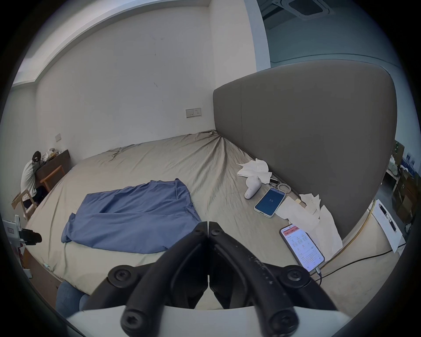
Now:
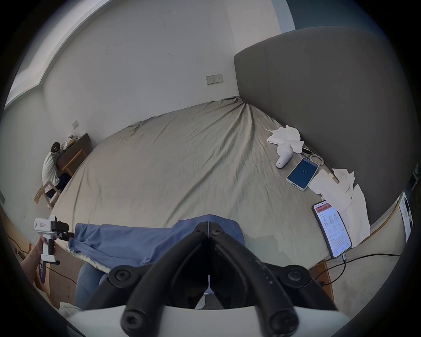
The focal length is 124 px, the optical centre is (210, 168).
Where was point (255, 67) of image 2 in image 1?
[230, 103]
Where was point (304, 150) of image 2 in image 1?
[272, 180]
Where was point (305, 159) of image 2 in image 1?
[272, 188]
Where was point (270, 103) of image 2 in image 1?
[242, 137]
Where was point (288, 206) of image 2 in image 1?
[255, 232]
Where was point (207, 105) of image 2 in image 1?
[184, 138]
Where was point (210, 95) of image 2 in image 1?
[188, 128]
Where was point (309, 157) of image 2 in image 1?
[277, 186]
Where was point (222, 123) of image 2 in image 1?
[197, 156]
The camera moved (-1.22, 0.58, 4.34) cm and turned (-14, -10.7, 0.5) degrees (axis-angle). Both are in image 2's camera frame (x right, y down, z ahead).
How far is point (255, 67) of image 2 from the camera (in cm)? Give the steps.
Same point in image 1: (230, 103)
Lens distortion: too large to triangulate
Depth ≈ 61.7 cm
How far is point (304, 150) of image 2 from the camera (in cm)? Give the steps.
Same point in image 1: (272, 180)
Lens distortion: too large to triangulate
Depth ≈ 41.3 cm
